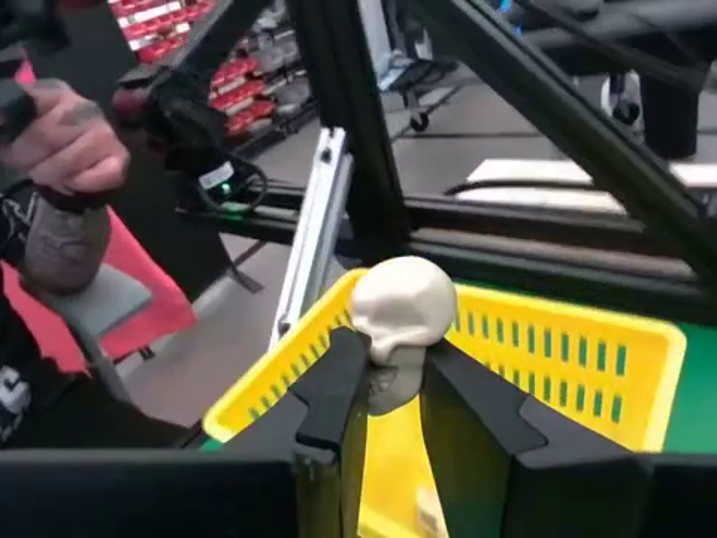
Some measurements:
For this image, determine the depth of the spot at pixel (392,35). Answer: 242.2 cm
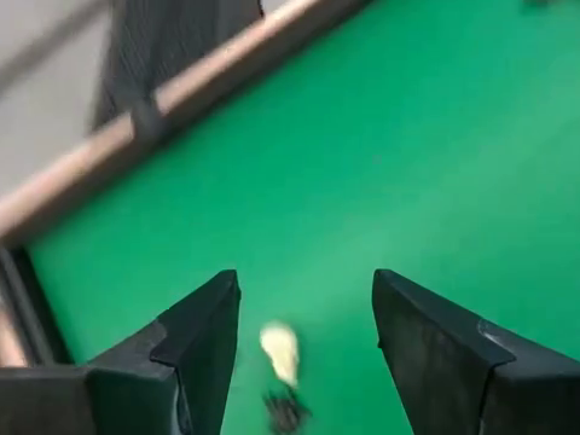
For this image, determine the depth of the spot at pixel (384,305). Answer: 9.8 cm
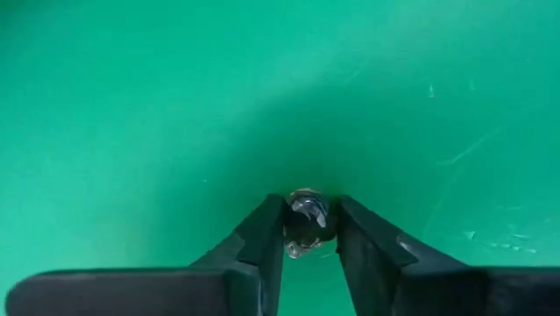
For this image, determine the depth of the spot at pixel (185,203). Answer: 9.6 cm
